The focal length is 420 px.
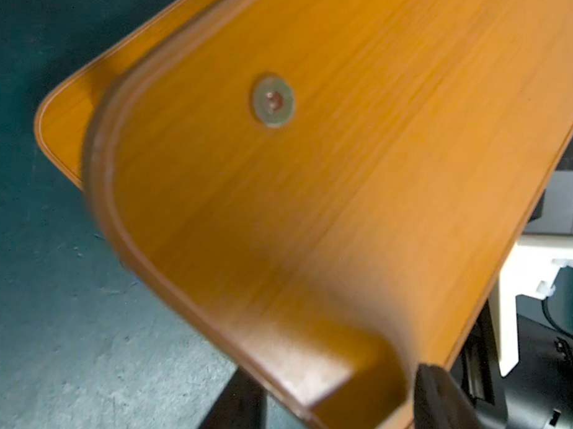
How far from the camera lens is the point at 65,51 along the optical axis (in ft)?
0.568

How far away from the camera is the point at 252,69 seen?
68 mm

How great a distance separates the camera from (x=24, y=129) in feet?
0.567

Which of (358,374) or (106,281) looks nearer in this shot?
(358,374)

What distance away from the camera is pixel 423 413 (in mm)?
85

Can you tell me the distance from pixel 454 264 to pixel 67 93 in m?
0.160

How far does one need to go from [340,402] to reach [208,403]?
170 millimetres

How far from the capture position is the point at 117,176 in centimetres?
6.2

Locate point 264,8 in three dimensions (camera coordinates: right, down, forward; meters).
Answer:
(-0.004, -0.033, 0.068)

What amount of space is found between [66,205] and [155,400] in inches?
3.84

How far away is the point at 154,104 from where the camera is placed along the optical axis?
0.062m

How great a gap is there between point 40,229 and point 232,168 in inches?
5.69

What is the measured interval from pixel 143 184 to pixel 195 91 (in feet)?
0.049

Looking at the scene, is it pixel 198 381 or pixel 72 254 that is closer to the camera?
pixel 72 254

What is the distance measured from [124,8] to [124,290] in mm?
116

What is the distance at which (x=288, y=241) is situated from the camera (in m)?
0.075

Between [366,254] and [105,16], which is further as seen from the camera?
[105,16]

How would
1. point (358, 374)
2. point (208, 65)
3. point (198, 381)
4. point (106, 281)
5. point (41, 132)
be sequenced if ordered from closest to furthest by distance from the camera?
point (208, 65), point (358, 374), point (41, 132), point (106, 281), point (198, 381)

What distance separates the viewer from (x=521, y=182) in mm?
110

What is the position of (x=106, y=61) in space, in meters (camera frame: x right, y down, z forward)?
(-0.074, -0.061, 0.180)

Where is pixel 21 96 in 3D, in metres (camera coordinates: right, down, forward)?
(-0.100, -0.044, 0.170)

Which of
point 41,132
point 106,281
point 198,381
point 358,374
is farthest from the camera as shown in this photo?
point 198,381

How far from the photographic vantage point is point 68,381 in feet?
0.656
